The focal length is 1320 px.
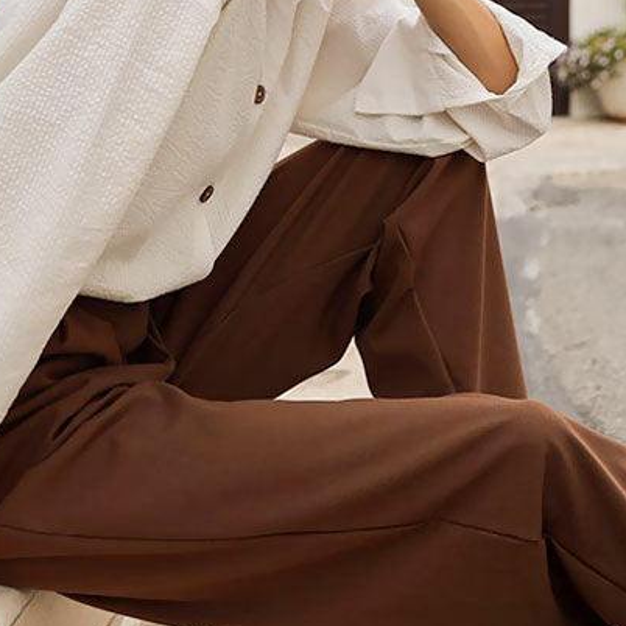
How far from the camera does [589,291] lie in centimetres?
440

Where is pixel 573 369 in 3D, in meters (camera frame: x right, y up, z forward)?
(0.70, -0.15, 3.58)

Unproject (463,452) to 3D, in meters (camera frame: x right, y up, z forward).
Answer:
(0.17, -0.16, 1.53)

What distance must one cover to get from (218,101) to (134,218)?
0.61 feet

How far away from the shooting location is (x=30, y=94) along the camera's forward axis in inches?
55.5

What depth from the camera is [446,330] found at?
6.35ft

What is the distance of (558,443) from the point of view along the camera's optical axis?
1.53 meters

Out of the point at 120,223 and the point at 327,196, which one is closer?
the point at 120,223

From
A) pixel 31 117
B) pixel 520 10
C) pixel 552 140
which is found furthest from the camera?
pixel 520 10

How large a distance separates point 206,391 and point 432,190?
45 centimetres

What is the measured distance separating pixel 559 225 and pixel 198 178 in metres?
4.05

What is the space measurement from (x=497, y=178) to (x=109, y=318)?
5.43m

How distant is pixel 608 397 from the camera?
330cm

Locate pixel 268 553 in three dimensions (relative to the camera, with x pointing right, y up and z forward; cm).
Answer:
(-5, -28, 154)

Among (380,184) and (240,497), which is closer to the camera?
(240,497)

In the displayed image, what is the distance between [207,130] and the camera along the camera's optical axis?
1.64 metres

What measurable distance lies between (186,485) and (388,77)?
0.79 metres

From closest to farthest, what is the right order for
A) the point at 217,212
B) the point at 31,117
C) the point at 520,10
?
1. the point at 31,117
2. the point at 217,212
3. the point at 520,10

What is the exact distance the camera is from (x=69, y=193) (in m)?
1.40

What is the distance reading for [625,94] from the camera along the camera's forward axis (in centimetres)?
970

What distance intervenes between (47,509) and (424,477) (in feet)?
1.42

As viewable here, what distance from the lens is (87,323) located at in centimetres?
163
